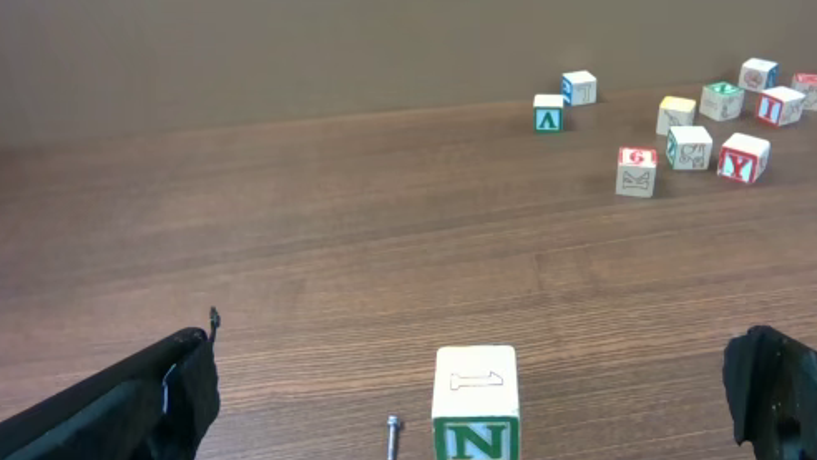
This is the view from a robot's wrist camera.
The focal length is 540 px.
How wide is the cube at 743,151 from the gripper's point of view?
3.7 centimeters.
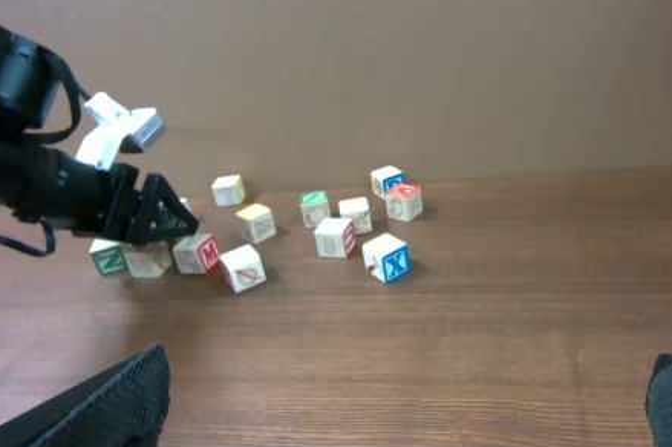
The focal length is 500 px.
How wide is the block at 384,250 from the gripper's point of view?
3.9 centimeters.
